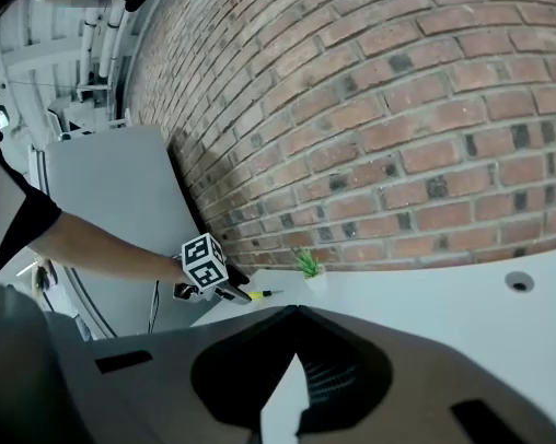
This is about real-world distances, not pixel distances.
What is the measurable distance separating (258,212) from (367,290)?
36.7 centimetres

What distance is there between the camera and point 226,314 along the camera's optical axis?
0.422m

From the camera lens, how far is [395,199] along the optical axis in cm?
27.2

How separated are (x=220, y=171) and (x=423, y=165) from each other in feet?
1.844

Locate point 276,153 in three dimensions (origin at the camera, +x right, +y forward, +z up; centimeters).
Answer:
(-0.6, 39.6, 16.9)

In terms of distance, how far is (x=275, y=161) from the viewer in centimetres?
40.6

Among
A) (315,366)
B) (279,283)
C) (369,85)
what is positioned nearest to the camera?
(315,366)

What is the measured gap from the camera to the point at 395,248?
11.91 inches

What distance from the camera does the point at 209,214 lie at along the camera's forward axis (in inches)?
27.90

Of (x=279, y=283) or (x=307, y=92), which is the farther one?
(x=279, y=283)

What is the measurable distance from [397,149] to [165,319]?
2.768 ft

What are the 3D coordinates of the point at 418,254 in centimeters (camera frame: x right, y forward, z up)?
(29.3, 27.4, -6.7)

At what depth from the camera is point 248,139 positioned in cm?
42.9

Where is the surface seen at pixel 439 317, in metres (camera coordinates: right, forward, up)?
(0.241, 0.161, -0.146)

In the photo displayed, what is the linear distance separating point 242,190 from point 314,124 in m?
0.298

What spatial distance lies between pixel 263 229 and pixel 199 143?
40.2 cm

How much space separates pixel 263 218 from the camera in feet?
1.677

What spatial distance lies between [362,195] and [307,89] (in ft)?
0.823

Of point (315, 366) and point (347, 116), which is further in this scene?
point (347, 116)

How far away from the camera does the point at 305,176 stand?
1.221ft

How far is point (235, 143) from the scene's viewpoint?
0.463 metres

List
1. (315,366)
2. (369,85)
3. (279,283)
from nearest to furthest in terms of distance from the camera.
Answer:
(315,366), (369,85), (279,283)

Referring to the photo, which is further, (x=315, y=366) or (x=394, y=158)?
(x=394, y=158)
